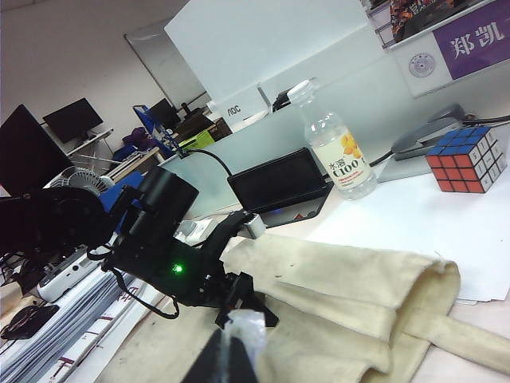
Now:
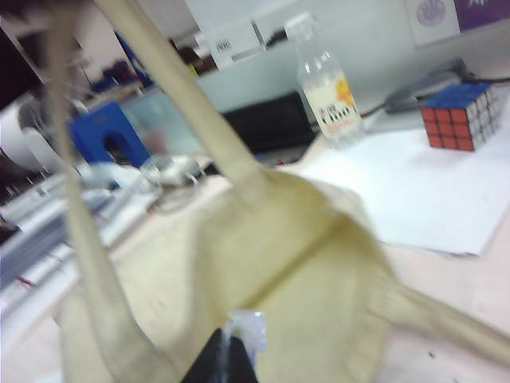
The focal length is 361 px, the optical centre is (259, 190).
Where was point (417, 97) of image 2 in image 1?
[422, 142]
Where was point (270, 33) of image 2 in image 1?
[276, 96]
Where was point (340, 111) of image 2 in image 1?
[349, 164]
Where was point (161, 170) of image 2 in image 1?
[186, 235]
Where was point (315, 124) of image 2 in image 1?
[327, 176]
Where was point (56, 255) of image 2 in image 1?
[95, 332]
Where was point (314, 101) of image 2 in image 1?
[323, 157]
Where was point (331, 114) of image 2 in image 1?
[341, 167]
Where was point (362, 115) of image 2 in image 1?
[371, 164]
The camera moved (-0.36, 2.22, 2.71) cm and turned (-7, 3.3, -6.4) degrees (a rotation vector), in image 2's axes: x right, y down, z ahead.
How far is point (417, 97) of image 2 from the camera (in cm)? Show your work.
Same point in image 1: (422, 142)
Lens distortion: small
Without the rotation = (422, 142) rotated by (7, -3.3, 6.4) degrees = (407, 115)
Disparity in y = 115 - 97 = 18 px
Pixels from centre = 115 - 190 = -75 px
Depth = (focal length * move down - pixels from centre * move ahead) / disparity = (361 * 2.22 - (-75) * 2.71) / 18 = (801.42 - (-203.25)) / 18 = 1004.67 / 18 = 55.8 cm
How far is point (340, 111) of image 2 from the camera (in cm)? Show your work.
Same point in image 1: (349, 164)
Lens distortion: small
Without the rotation = (349, 164) rotated by (7, -3.3, 6.4) degrees = (333, 129)
Disparity in y = 129 - 111 = 18 px
Pixels from centre = 129 - 190 = -61 px
Depth = (focal length * move down - pixels from centre * move ahead) / disparity = (361 * 2.22 - (-61) * 2.71) / 18 = (801.42 - (-165.31)) / 18 = 966.73 / 18 = 53.7 cm
